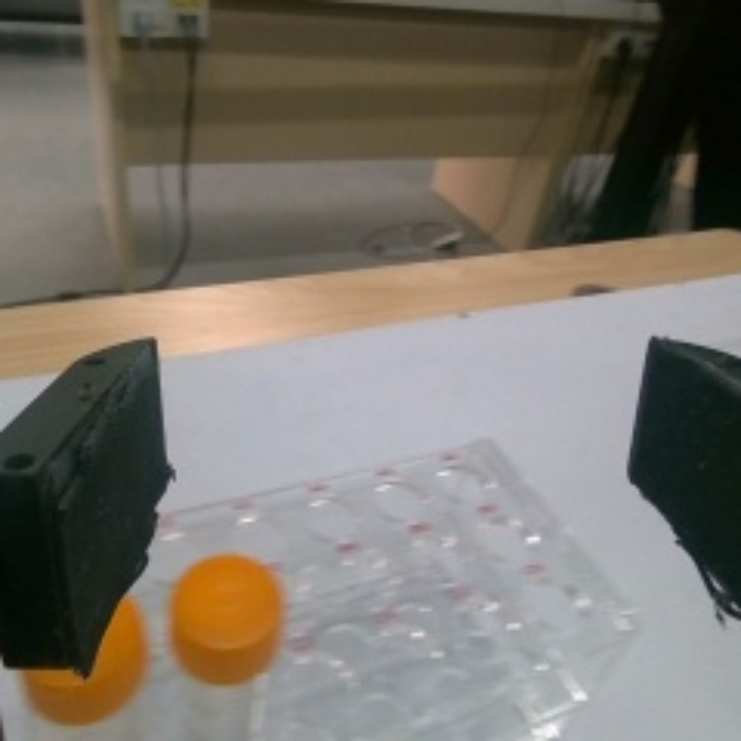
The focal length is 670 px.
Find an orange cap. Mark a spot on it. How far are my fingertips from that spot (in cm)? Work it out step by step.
Where the fingertips would meet: pixel (388, 382), depth ≈ 11.2 cm
Orange cap: pixel (226, 609), depth ≈ 11.8 cm
Ahead = object depth - fingertip depth = 11.8 - 11.2 = 0.6 cm
Right of the fingertips ≈ -2.8 cm
Down from the fingertips ≈ 4.0 cm
Distance = √(ahead² + right² + down²) = √(0.6² + (-2.8)² + 4.0²) = 4.9 cm
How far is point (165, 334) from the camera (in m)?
0.42
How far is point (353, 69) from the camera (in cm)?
147.8
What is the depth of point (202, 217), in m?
2.03
